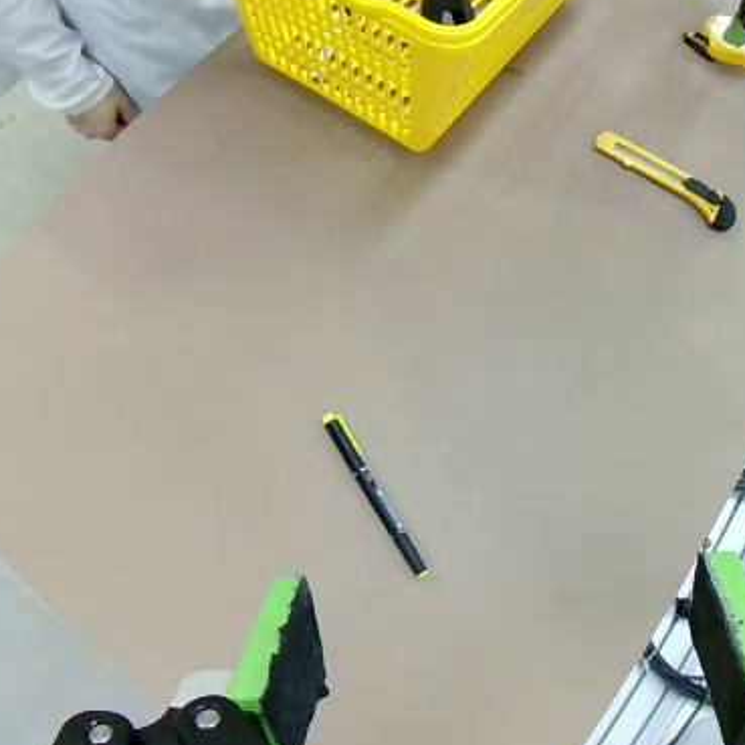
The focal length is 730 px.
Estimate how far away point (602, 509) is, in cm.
54.1
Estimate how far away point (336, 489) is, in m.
0.516
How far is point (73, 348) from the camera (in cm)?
51.4
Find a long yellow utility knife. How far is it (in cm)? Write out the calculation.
Location: (705, 198)
Endpoints: (602, 132), (734, 222)
Span in the image = sqrt((734 - 602)^2 + (222 - 132)^2) = 160 px
Physical span: about 14.6 cm
Distance = focal length * physical span / span in the image = 730 * 14.6 / 160 = 66.6 cm
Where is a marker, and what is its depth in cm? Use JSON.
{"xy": [338, 431], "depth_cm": 51.8}
